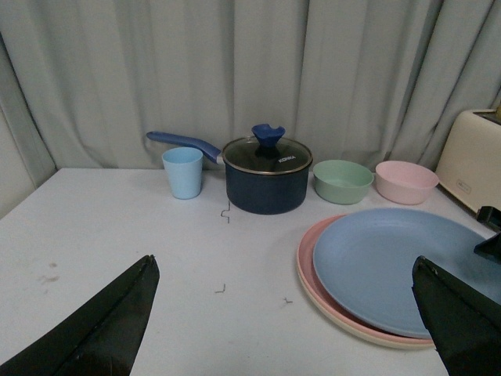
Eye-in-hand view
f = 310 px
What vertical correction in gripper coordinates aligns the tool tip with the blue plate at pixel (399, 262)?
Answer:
down: 244 mm
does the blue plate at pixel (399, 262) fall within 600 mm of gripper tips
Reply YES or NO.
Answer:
YES
